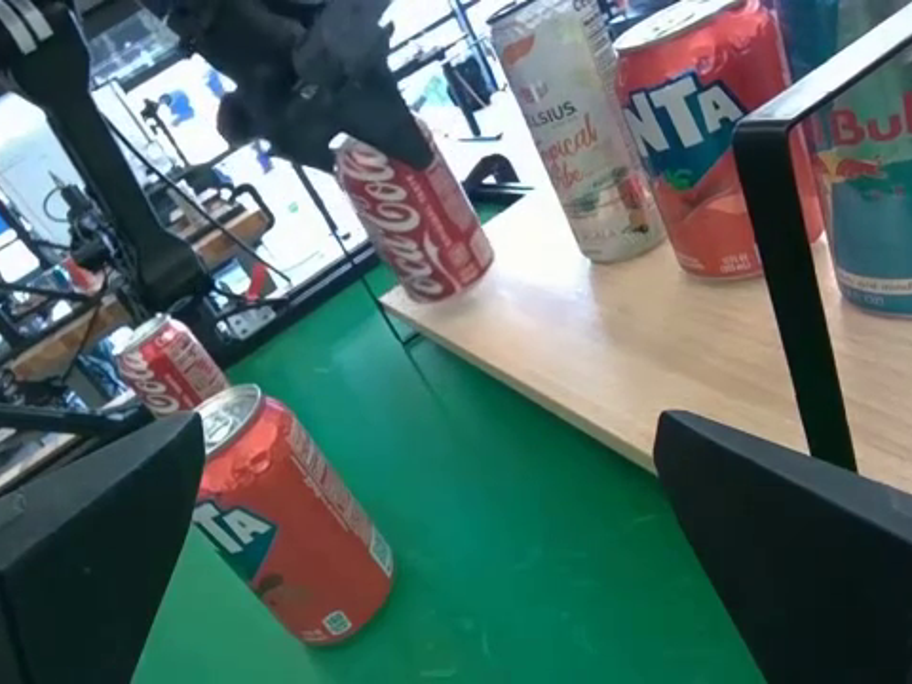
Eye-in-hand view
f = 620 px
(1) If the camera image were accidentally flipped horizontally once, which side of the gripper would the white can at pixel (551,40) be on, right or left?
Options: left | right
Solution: left
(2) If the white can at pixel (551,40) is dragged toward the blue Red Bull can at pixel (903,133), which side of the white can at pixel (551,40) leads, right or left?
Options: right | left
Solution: right
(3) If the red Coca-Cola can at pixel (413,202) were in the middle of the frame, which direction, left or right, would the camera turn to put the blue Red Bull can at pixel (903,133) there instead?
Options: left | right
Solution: right
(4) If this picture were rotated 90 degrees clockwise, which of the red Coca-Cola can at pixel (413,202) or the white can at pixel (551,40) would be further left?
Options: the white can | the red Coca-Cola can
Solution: the red Coca-Cola can
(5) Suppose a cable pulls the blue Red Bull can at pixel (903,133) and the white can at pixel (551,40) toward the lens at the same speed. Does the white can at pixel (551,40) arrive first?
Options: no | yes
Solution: no
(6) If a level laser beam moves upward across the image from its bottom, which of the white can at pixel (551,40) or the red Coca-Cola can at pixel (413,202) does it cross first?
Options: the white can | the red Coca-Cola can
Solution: the red Coca-Cola can
